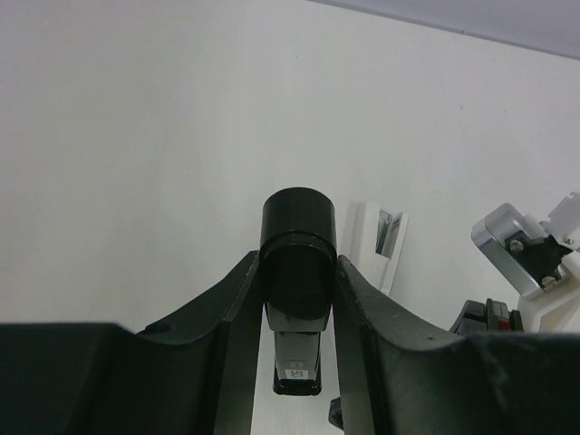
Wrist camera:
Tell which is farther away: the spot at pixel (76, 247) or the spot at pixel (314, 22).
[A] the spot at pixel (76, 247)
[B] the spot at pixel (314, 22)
B
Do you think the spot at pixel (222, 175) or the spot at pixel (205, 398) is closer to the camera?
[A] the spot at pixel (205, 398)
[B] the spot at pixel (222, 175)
A
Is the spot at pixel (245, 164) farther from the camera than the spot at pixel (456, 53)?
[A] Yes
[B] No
B
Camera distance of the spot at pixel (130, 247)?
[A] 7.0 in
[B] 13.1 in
B
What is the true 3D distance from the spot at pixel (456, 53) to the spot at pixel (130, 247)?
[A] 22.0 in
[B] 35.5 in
A
